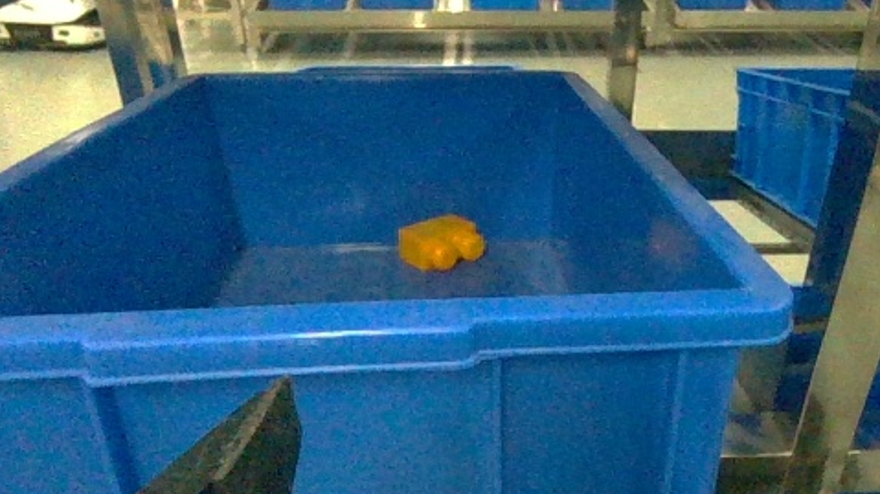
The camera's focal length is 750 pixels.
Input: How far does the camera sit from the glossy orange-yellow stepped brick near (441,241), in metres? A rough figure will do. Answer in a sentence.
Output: From where the picture was taken, the glossy orange-yellow stepped brick near (441,241) is about 0.67 metres away.
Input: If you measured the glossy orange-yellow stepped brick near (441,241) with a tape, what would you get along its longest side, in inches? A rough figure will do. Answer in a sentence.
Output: At full length, the glossy orange-yellow stepped brick near (441,241) measures close to 3 inches.
